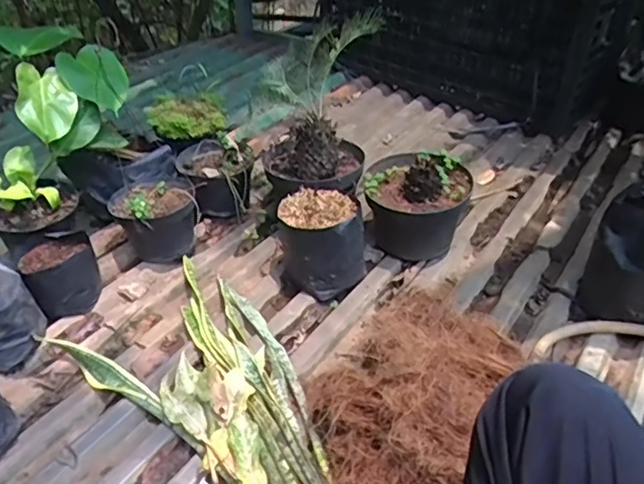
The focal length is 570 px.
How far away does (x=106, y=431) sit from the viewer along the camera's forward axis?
0.881m

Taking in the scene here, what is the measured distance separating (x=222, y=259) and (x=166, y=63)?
110.7cm

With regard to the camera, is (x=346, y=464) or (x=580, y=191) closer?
(x=346, y=464)

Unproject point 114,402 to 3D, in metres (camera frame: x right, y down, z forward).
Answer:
(-0.330, 0.255, 0.912)

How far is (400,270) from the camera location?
1.158 metres

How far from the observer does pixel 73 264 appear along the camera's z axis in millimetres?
1032

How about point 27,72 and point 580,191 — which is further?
point 580,191

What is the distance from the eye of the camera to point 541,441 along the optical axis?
0.417 meters

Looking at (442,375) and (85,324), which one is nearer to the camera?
(442,375)

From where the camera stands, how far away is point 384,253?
1170mm

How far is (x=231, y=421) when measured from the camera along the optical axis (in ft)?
2.701

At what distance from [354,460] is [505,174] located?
0.956 metres

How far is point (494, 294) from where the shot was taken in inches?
42.54

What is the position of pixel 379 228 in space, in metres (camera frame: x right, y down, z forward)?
(0.115, -0.026, 1.142)

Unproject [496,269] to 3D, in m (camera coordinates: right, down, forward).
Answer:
(0.343, 0.054, 1.127)

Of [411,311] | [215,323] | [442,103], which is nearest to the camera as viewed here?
[411,311]

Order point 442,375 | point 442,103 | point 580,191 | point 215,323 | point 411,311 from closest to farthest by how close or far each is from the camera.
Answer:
point 442,375
point 411,311
point 215,323
point 580,191
point 442,103

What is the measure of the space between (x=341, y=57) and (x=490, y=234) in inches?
38.31

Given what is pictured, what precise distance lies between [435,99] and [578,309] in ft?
3.088

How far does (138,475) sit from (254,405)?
0.611 feet

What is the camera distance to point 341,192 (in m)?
1.079

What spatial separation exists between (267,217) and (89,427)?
0.537 meters

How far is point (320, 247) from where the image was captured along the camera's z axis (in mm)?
1025
